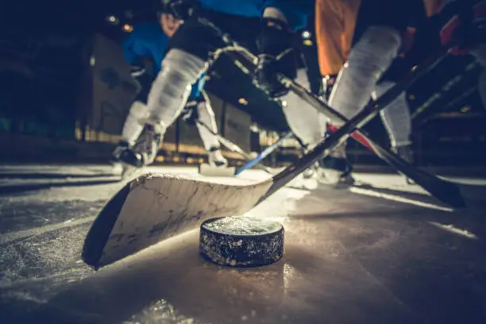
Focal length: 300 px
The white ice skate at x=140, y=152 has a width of 0.12 m.
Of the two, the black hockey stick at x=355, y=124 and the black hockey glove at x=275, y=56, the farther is the black hockey glove.
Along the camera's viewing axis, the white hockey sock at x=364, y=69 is 1.18 m out.
